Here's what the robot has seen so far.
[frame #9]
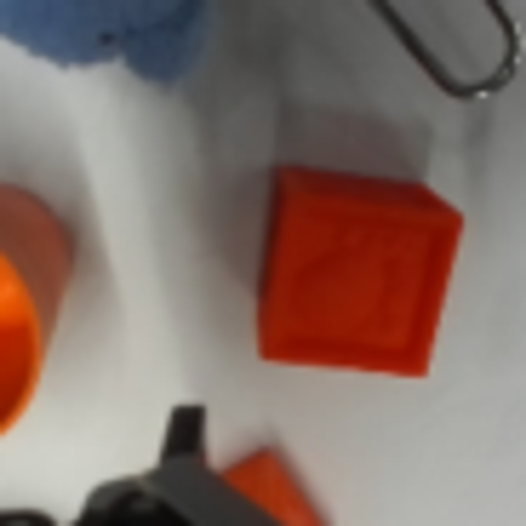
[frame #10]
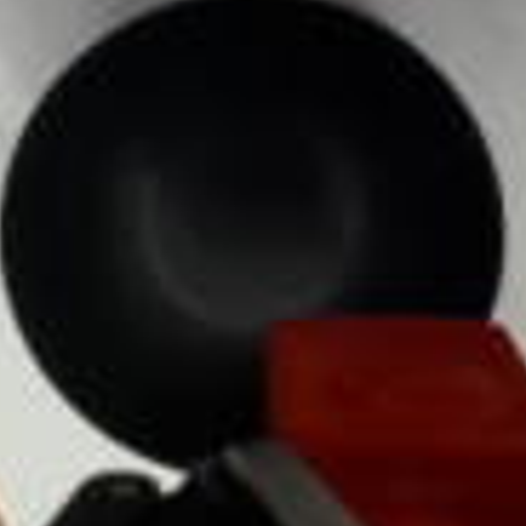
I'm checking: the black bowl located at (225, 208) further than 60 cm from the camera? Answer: No.
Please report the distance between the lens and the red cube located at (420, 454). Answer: 11 cm.
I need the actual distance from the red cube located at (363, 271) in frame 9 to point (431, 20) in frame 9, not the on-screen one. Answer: 9 cm.
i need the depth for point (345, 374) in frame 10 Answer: 13 cm.
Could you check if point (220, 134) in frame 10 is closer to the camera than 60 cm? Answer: Yes.
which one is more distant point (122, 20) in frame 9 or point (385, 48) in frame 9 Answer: Point (385, 48) in frame 9.
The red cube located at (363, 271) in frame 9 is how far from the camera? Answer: 21 cm.
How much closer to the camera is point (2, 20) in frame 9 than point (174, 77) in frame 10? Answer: 10 cm.
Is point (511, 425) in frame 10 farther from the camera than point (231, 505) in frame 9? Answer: Yes.
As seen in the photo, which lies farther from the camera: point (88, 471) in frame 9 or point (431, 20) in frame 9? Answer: Point (88, 471) in frame 9.
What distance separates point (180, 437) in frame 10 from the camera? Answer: 27 cm.
